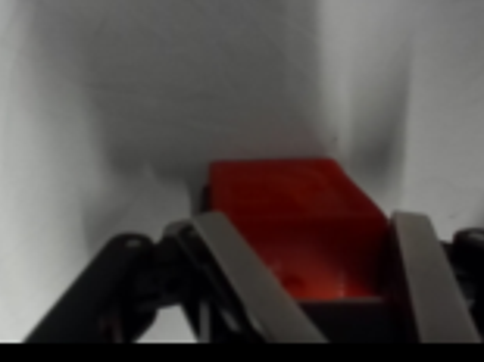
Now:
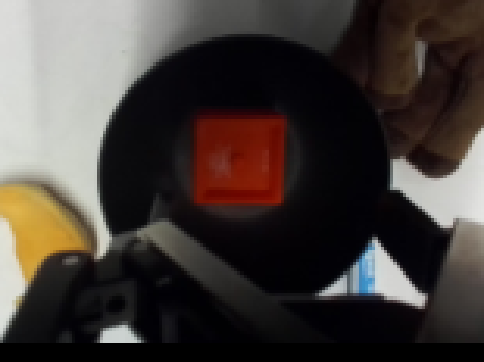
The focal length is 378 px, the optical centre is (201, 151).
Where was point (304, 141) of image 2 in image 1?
out of view
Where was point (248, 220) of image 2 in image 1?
out of view
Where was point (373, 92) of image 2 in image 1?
out of view
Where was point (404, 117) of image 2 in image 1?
out of view
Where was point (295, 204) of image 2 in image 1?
out of view
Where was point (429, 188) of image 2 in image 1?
out of view
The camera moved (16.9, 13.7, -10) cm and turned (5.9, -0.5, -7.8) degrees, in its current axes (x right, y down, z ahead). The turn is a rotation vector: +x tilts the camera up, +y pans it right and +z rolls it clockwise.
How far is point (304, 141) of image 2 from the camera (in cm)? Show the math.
Same point in image 1: out of view, so can't triangulate
Depth: about 27.3 cm
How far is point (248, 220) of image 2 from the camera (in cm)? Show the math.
Same point in image 1: out of view, so can't triangulate
Depth: about 28.8 cm
